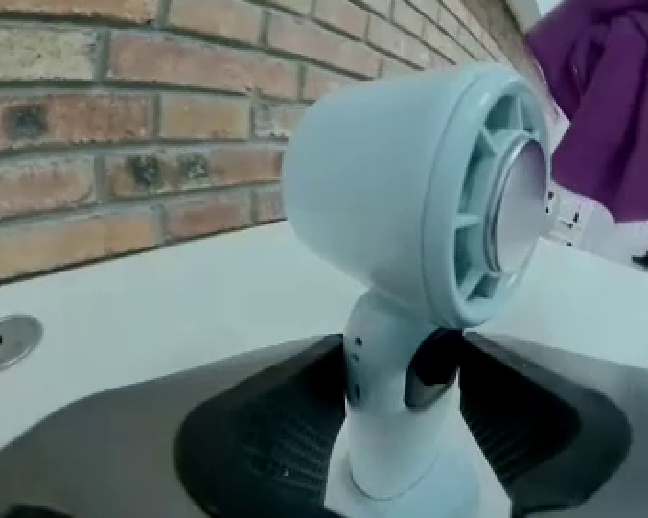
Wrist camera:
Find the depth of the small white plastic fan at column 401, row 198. 5.9 centimeters.
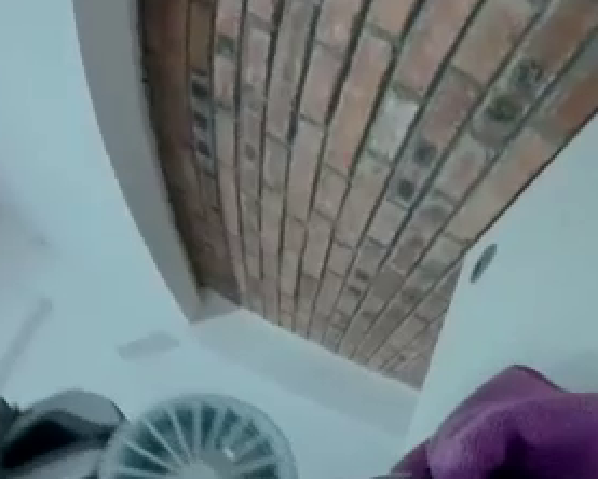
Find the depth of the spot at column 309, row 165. 60.5 centimeters.
